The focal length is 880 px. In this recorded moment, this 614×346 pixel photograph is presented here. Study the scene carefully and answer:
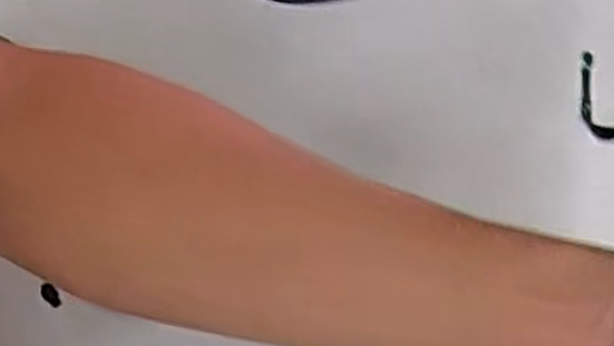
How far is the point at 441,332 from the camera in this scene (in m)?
0.286

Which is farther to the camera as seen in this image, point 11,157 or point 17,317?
point 17,317

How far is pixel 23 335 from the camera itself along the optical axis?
0.595m

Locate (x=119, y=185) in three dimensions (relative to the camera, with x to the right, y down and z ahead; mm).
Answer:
(-61, 4, 283)

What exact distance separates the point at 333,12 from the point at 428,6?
75 millimetres

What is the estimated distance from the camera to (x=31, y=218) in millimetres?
291

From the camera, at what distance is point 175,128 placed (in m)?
0.294

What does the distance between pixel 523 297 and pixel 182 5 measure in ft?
1.539

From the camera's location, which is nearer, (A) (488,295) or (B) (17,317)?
(A) (488,295)

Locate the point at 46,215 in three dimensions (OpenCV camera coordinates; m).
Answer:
(-0.087, 0.014, 0.287)

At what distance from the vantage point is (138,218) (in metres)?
0.283

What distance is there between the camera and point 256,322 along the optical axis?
29.8cm

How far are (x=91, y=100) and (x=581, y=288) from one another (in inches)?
6.70

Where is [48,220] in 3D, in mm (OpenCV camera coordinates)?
(-87, 16, 289)

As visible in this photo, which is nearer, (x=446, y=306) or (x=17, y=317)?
(x=446, y=306)

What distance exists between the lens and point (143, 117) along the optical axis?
294 mm

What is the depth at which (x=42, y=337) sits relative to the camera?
1.955ft

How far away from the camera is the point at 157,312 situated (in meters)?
0.309

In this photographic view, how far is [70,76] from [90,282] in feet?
0.239

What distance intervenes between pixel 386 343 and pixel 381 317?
1.4 cm

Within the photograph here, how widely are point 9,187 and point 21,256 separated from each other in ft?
0.115
